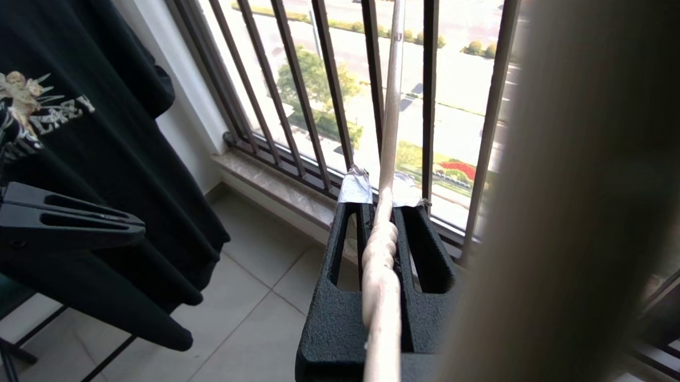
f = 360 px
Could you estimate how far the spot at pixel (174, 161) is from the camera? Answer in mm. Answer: 793 mm
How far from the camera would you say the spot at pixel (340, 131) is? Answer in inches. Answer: 41.0 in
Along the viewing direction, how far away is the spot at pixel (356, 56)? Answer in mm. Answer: 827 mm
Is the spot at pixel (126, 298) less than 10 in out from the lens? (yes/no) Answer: no
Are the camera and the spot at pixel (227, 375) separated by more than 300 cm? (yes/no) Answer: no
